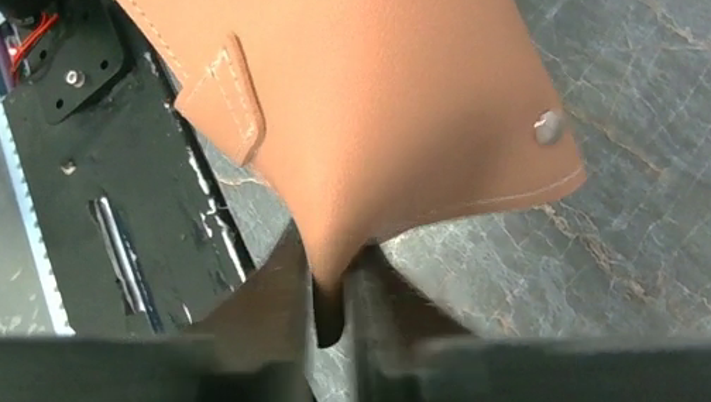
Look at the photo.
(1) The point at (552, 325) — depth?
Solution: 24.4 cm
(2) What's the distance to the point at (460, 285) from the camera position?
Solution: 26.0 cm
(3) How much distance lies between the point at (464, 99) and the point at (75, 236), point to point?
Solution: 30.2 cm
(4) camera to the point at (452, 79) distance pls
Solution: 10.8 cm
(5) does the point at (464, 99) sit further than 20 cm away from the lens
(yes/no)
Solution: no
(6) What is the distance between the camera and the point at (120, 171)?
Solution: 34.2 cm
(7) Tell me the distance between the point at (552, 325) and the point at (120, 171).
Solution: 24.1 cm
(8) Camera-to-point at (75, 236) range?
Solution: 34.8 cm
